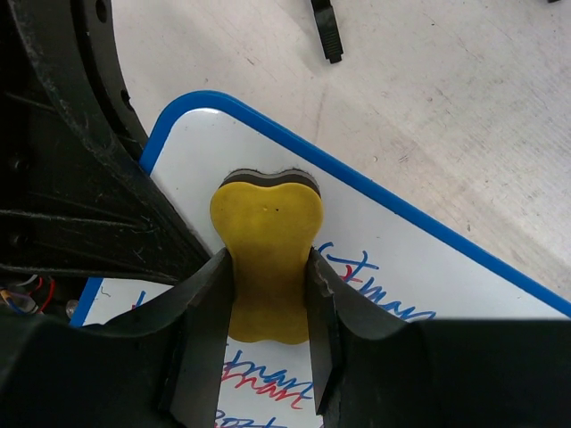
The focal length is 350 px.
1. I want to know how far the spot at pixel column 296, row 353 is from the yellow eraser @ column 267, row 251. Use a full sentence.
The distance separating the spot at pixel column 296, row 353 and the yellow eraser @ column 267, row 251 is roughly 0.075 m.
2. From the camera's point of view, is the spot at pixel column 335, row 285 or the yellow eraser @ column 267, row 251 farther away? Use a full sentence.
Of the yellow eraser @ column 267, row 251 and the spot at pixel column 335, row 285, the one with the larger depth is the yellow eraser @ column 267, row 251.
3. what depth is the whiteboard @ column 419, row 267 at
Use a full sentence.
From the viewpoint of this photo, the whiteboard @ column 419, row 267 is 0.153 m away.
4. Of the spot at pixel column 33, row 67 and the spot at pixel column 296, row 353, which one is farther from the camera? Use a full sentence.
Of the spot at pixel column 296, row 353 and the spot at pixel column 33, row 67, the one farther from the camera is the spot at pixel column 296, row 353.
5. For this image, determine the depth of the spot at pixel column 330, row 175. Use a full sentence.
The camera is separated from the spot at pixel column 330, row 175 by 0.135 m.
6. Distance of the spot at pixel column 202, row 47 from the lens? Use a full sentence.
Looking through the camera, the spot at pixel column 202, row 47 is about 0.289 m away.
